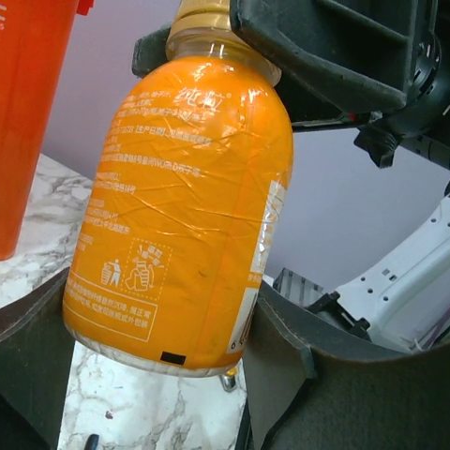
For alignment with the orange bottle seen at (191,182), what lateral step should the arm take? Right: 11 millimeters
